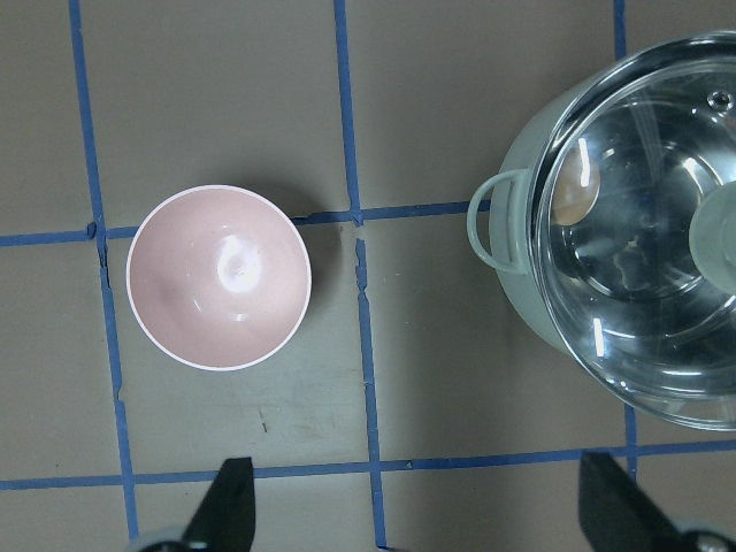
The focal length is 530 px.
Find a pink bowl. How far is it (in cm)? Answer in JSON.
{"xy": [219, 275], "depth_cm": 48.5}
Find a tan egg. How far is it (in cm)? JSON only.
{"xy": [576, 190], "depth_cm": 42.7}
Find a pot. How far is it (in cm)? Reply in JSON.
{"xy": [610, 250], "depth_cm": 44.2}
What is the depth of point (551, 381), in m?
0.49
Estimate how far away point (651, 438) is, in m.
0.49
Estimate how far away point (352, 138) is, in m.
0.48
